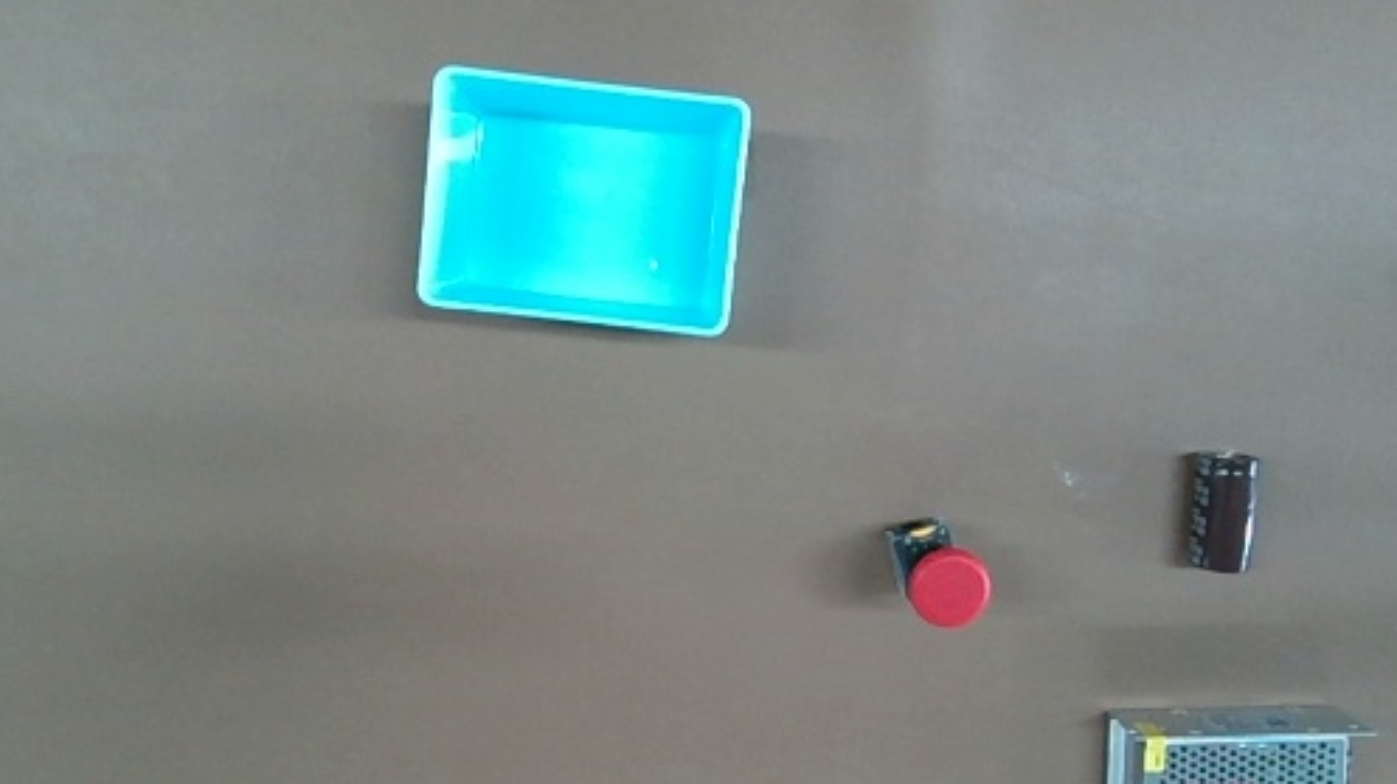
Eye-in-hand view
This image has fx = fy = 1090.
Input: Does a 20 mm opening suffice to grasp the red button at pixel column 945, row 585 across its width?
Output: No.
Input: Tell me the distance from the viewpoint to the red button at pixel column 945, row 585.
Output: I'd estimate 51.7 cm.
